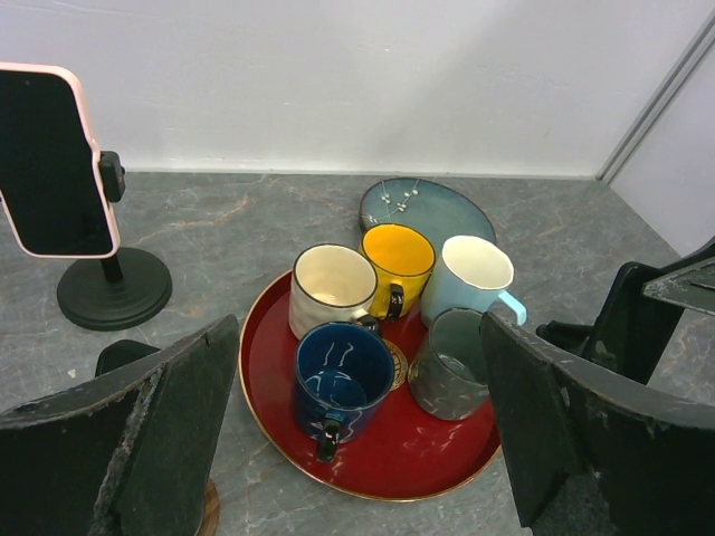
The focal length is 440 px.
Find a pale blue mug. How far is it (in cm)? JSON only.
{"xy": [467, 270], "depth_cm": 49.3}
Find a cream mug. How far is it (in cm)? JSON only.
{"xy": [333, 281], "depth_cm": 48.5}
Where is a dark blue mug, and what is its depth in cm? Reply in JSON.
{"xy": [343, 362], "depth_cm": 43.7}
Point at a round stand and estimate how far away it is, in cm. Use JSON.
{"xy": [110, 295], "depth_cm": 45.9}
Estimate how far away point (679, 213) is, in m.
0.839
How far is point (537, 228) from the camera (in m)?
0.758
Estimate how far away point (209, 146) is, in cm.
67.0
